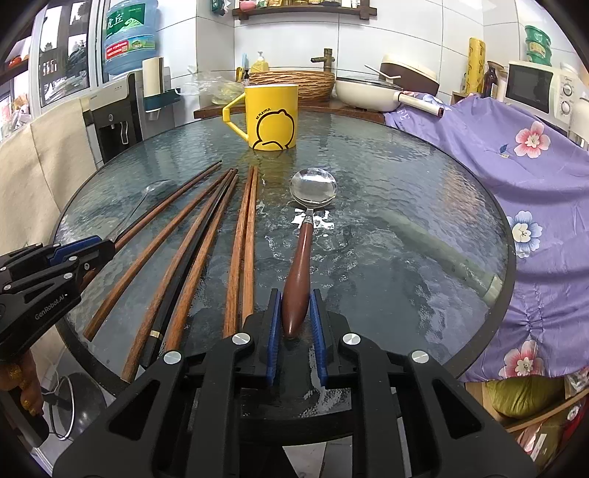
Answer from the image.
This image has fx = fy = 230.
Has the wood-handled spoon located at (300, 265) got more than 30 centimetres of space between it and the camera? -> No
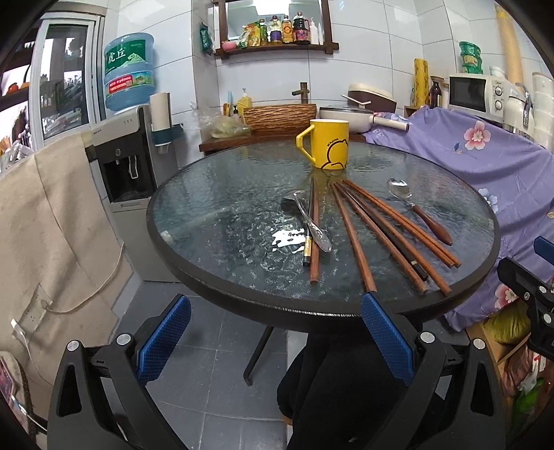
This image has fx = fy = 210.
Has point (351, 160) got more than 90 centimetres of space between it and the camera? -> No
